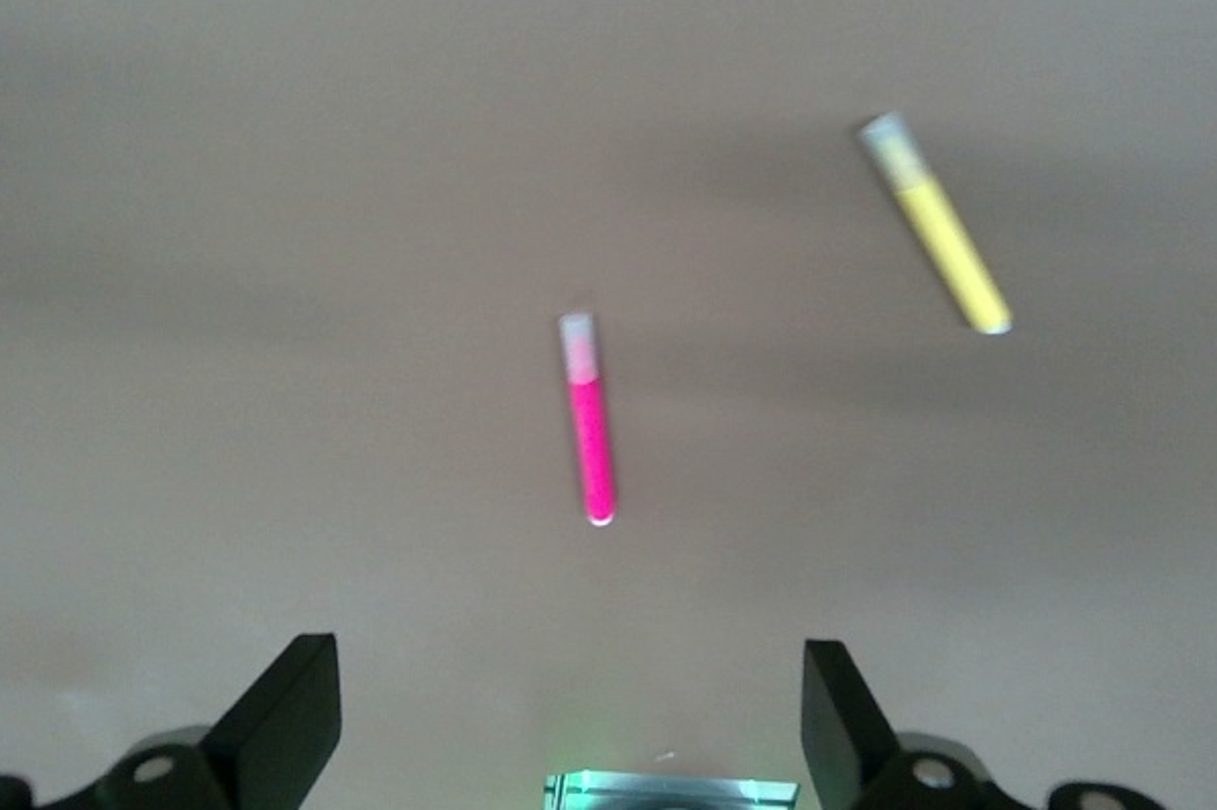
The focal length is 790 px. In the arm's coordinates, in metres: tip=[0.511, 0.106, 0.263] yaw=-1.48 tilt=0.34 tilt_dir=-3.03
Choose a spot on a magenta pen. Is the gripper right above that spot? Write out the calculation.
Magenta pen: at (576, 326)
Spot straight below the gripper: (597, 261)
Offset right in the picture ≈ -0.011 m
Offset up in the picture ≈ -0.034 m
Picture right, in the arm's axes = (cos(yaw), sin(yaw)) = (cos(-1.48), sin(-1.48)) = (0.091, -0.996)
Picture up, in the arm's axes = (-sin(yaw), cos(yaw)) = (0.996, 0.091)
Move = offset right · picture right + offset up · picture up = -0.011 · (0.091, -0.996) + (-0.034) · (0.996, 0.091) = (-0.035, 0.008) m
Goal = tip + move = (0.511, 0.106) + (-0.035, 0.008) = (0.476, 0.114) m
Distance to move = √((-0.035)² + 0.008²) = 0.036 m
Lined up (within 0.02 m)? 0.036 ≥ 0.02, so no
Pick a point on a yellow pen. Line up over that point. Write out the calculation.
Yellow pen: at (884, 135)
Spot straight below the gripper: (597, 261)
Offset right in the picture ≈ 0.136 m
Offset up in the picture ≈ 0.062 m
Picture right, in the arm's axes = (cos(yaw), sin(yaw)) = (cos(-1.48), sin(-1.48)) = (0.091, -0.996)
Picture up, in the arm's axes = (-sin(yaw), cos(yaw)) = (0.996, 0.091)
Move = offset right · picture right + offset up · picture up = 0.136 · (0.091, -0.996) + 0.062 · (0.996, 0.091) = (0.074, -0.130) m
Goal = tip + move = (0.511, 0.106) + (0.074, -0.130) = (0.585, -0.024) m
Distance to move = √(0.074² + (-0.130)²) = 0.150 m
Lined up already (within 0.02 m)? 0.150 ≥ 0.02, so no
